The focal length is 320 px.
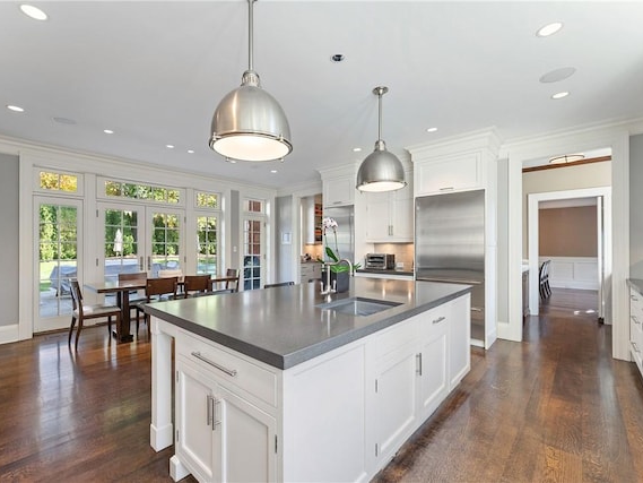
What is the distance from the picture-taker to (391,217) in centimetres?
500

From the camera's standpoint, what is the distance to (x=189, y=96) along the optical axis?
2856mm

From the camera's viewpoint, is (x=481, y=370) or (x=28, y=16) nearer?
(x=28, y=16)

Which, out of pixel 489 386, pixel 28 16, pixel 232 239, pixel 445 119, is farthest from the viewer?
pixel 232 239

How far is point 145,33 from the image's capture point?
199cm

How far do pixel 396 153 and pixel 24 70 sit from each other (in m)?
4.14

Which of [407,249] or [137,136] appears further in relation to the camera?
[407,249]

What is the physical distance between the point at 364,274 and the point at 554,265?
687 centimetres

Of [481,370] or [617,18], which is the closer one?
[617,18]

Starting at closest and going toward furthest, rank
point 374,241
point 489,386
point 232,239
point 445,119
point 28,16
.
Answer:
point 28,16
point 489,386
point 445,119
point 374,241
point 232,239

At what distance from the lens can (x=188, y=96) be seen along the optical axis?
2.86m

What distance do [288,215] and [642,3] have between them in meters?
6.11

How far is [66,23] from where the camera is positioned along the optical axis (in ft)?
6.18

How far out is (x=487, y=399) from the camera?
261 cm

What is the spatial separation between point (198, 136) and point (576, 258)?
9709 millimetres

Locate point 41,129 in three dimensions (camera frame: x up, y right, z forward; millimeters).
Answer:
(1311, -3286, 3636)

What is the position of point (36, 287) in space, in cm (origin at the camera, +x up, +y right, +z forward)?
(-64, -395, 430)

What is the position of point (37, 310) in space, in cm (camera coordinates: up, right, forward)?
(-96, -396, 433)

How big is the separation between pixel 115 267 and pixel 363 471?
16.5ft

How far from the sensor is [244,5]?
1.77m

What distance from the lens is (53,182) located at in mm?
4497

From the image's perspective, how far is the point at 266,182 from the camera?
22.6ft

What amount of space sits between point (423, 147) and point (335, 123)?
1.45 m
